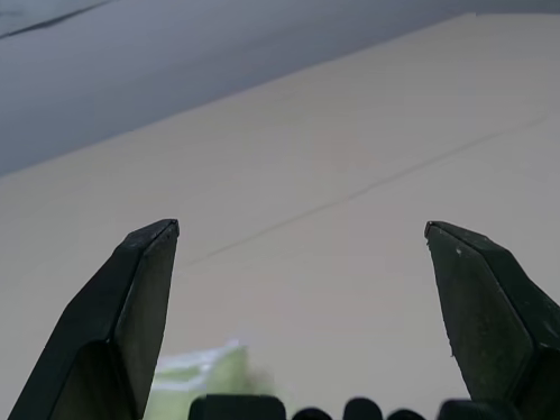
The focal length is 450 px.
The spot at (267,238) appears at a camera distance of 460 millimetres.
The camera sees the spot at (11,156) at a depth of 964 millimetres.
Measured from the camera, the spot at (339,23) is 1054 millimetres away.
